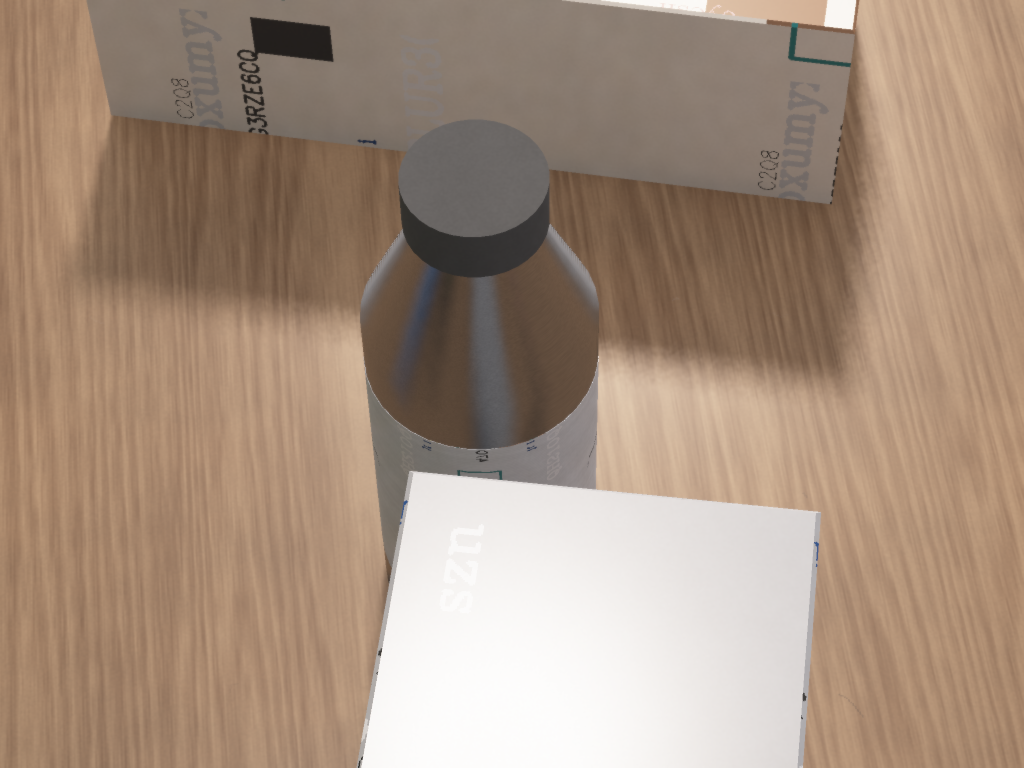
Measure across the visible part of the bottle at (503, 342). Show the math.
True size ≈ 4.9 cm
Opposite edges: (364, 357), (598, 333)
Size in the image = √((598 - 364)² + (357 - 333)²) = 235 px
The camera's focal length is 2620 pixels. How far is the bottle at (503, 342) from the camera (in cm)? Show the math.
Distance from the camera = focal length × true size / size in the image = 2620 × 4.9 / 235 = 54.6 cm
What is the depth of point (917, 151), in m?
0.711
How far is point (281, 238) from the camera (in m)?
0.697
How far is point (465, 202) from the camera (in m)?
0.515
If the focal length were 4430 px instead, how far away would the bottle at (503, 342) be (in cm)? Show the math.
Distance from the camera = focal length × true size / size in the image = 4430 × 4.9 / 235 = 92.4 cm
